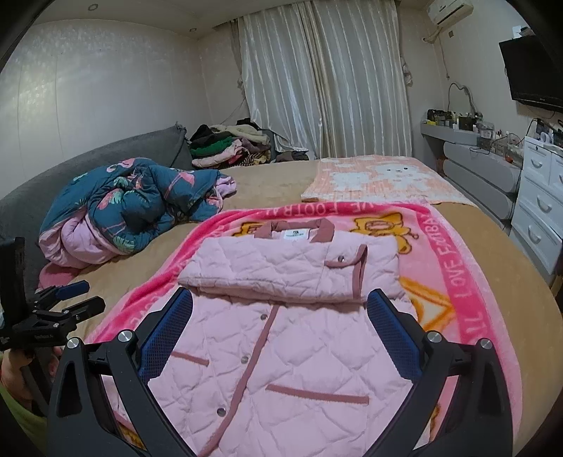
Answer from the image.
the spot at pixel (x=264, y=111) depth value: 2.53 meters.
the spot at pixel (x=201, y=73) camera distance: 2.45 meters.
shallower of the spot at pixel (x=193, y=116) and the spot at pixel (x=268, y=186): The spot at pixel (x=268, y=186).
the spot at pixel (x=437, y=188) camera distance: 0.80 meters.
depth of the spot at pixel (x=360, y=109): 2.24 meters.
